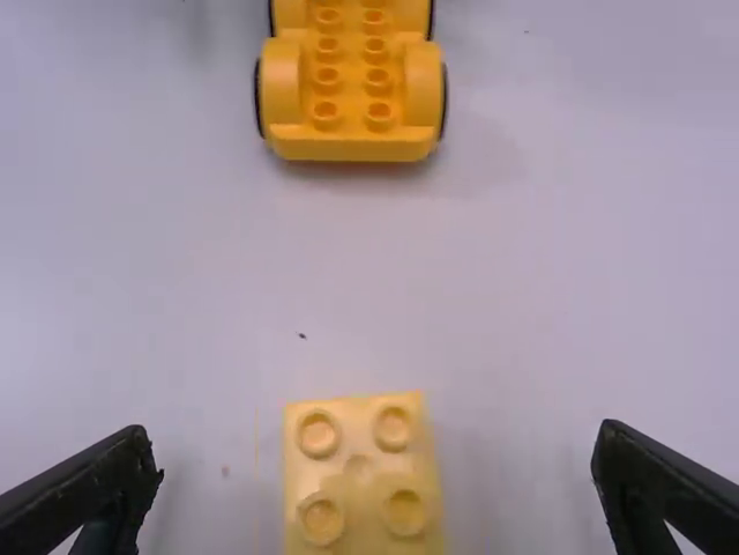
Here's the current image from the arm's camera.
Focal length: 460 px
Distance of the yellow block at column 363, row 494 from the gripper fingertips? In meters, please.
The gap is 0.009m.
